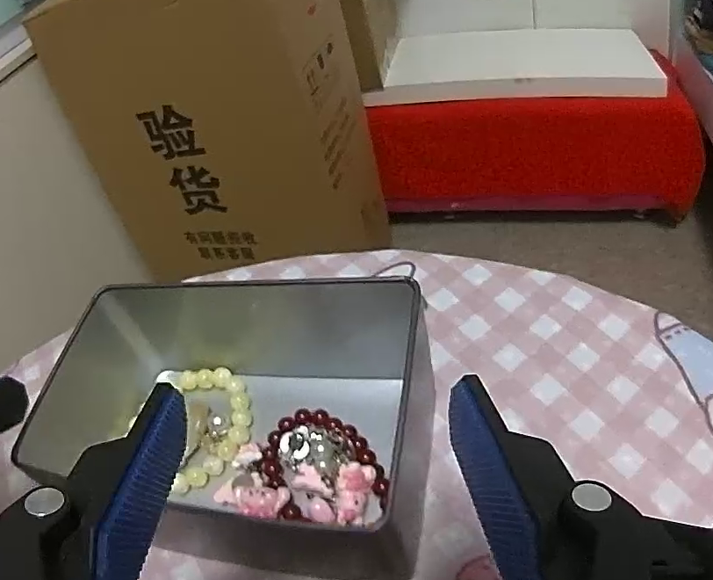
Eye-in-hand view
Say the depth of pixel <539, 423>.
21.7cm
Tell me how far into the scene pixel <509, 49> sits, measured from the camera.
119.3cm
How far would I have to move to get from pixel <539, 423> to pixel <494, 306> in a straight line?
6.9cm
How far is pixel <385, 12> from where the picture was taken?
120.1cm
